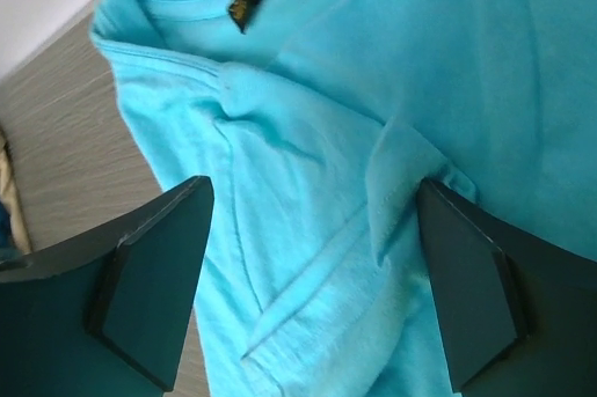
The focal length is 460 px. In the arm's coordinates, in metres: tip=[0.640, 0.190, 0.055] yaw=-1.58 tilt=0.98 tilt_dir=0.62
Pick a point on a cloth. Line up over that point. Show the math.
Cloth: at (470, 24)
Going straight down, the gripper lands at: (353, 176)
Gap right in the picture ~ 0.040 m
Gap up in the picture ~ 0.052 m
Picture right, in the arm's axes = (cos(yaw), sin(yaw)) = (cos(-1.58), sin(-1.58)) = (-0.009, -1.000)
Picture up, in the arm's axes = (-sin(yaw), cos(yaw)) = (1.000, -0.009)
Move = gap right * picture right + gap up * picture up = 0.040 * (-0.009, -1.000) + 0.052 * (1.000, -0.009) = (0.052, -0.040) m
Goal = tip + move = (0.640, 0.190) + (0.052, -0.040) = (0.692, 0.150) m
Length of the move = sqrt(0.052**2 + (-0.040)**2) = 0.066 m
Lined up before moving (within 0.02 m)? 0.066 >= 0.02, so no
